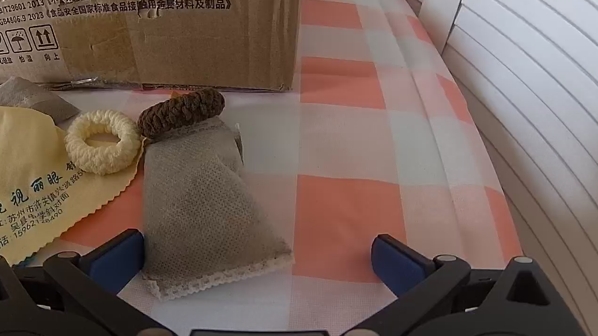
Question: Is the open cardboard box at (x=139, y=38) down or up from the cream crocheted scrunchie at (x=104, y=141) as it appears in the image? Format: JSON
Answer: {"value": "up"}

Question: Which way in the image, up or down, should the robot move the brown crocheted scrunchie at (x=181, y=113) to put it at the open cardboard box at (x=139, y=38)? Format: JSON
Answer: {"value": "up"}

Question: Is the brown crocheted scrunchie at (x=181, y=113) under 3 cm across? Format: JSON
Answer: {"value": true}

